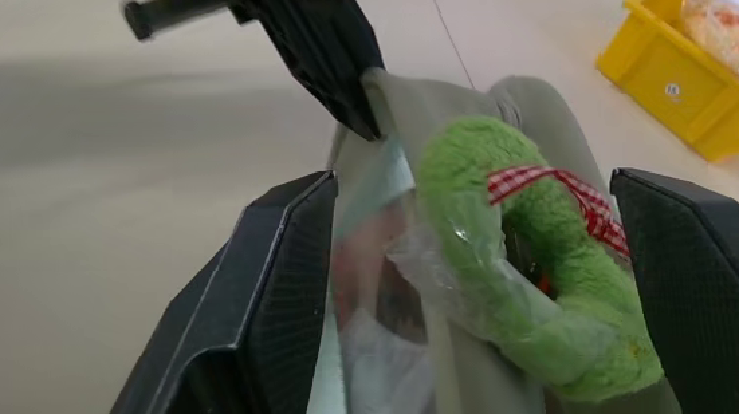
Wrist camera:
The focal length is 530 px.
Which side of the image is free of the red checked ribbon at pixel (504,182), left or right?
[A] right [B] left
[B]
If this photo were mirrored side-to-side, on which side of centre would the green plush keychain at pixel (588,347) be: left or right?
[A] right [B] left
[B]
